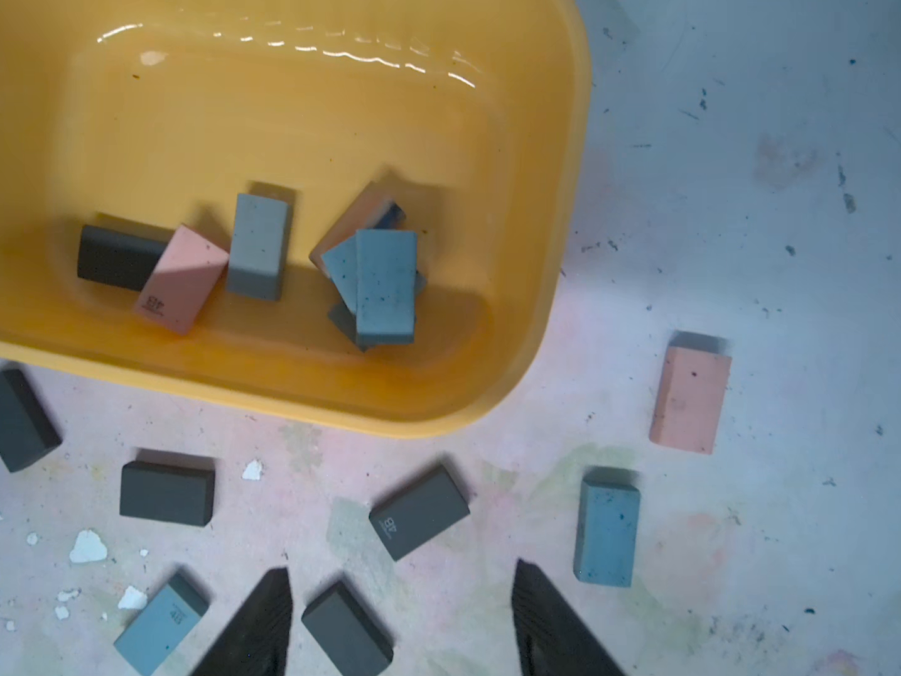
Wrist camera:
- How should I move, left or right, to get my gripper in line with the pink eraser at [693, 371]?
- The answer is right.
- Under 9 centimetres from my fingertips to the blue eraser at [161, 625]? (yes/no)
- no
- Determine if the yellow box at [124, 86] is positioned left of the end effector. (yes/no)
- yes
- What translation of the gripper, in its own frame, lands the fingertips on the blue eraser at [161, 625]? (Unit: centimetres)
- Go 11.8 centimetres to the left, 13.1 centimetres down and 7.0 centimetres forward.
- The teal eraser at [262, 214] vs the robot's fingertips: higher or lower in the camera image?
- The teal eraser at [262, 214] is higher in the camera image.
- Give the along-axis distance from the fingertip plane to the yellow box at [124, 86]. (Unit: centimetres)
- Approx. 17.7 centimetres.
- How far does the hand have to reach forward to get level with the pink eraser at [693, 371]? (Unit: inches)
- Looks like 4.3 inches.
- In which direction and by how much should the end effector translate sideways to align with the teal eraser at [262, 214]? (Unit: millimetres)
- Something like 62 millimetres to the left.
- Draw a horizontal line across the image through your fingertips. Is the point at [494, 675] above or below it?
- The point at [494, 675] appears below the fingertips in the image.
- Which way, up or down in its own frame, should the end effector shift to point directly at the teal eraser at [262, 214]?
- In the tool frame, the vertical direction toward the teal eraser at [262, 214] is up.
